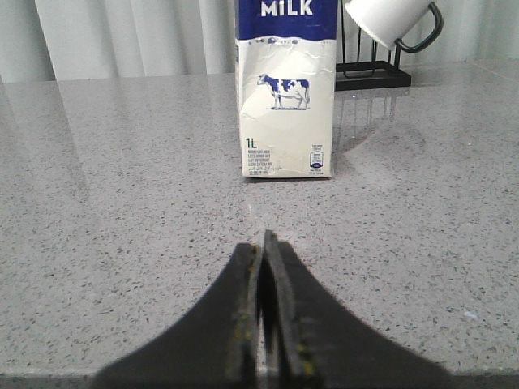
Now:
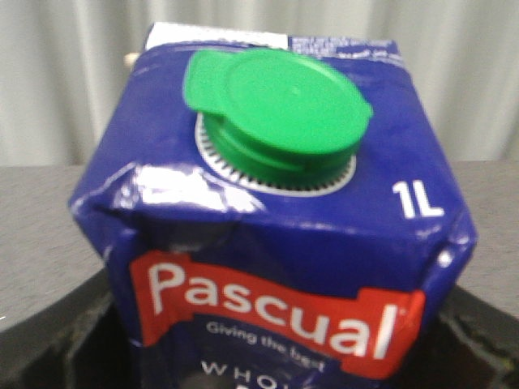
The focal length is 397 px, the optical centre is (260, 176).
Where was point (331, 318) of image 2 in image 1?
out of view
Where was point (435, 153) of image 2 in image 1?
out of view
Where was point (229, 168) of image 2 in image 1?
out of view
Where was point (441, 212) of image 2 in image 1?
out of view
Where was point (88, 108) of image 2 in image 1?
[201, 29]
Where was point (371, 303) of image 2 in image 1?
out of view
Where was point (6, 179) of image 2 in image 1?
[146, 81]
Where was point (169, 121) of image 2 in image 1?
out of view
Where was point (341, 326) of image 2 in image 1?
out of view
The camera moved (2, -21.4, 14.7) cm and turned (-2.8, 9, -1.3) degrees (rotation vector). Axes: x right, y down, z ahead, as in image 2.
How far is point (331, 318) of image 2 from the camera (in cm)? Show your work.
Match in image 1: out of view, so can't triangulate
Depth ≈ 6.6 cm
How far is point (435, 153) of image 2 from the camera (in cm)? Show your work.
Match in image 1: out of view, so can't triangulate
Depth ≈ 6.9 cm
